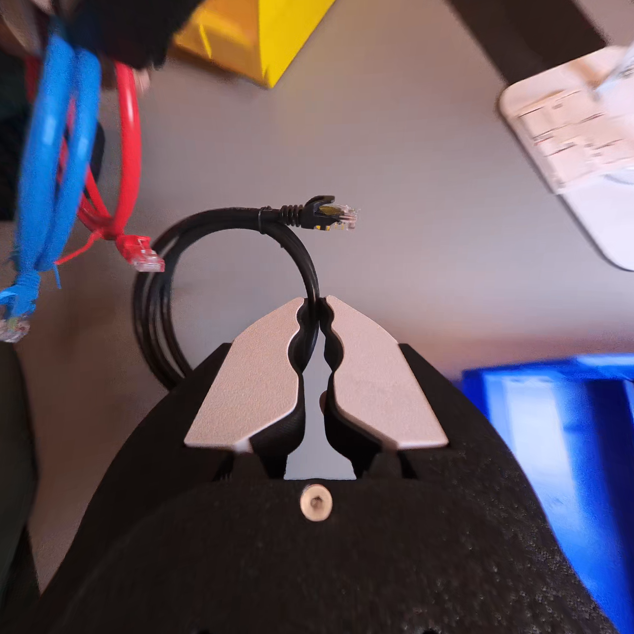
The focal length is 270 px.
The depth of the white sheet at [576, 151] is 25.9 centimeters.
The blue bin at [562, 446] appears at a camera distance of 21.3 centimeters.
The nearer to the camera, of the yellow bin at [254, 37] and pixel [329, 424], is pixel [329, 424].
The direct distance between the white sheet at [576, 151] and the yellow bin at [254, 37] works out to 31.9 centimeters.
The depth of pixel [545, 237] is 25.0 centimeters.
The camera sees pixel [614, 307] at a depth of 23.6 centimeters.
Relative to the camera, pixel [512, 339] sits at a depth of 23.2 centimeters.
